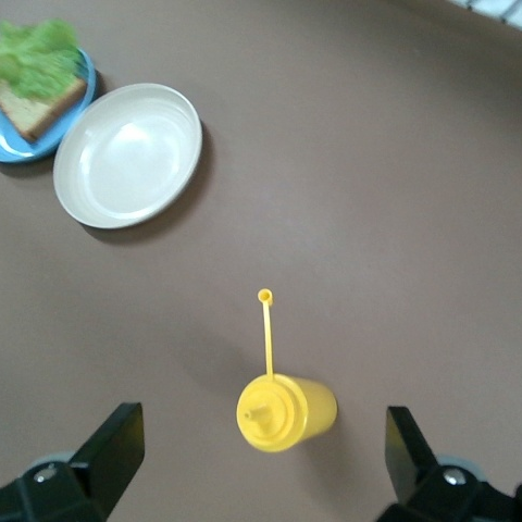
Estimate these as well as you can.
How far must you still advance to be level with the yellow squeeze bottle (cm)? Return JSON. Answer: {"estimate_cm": 8.5}
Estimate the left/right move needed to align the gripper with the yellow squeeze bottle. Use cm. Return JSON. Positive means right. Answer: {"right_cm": 0.4}
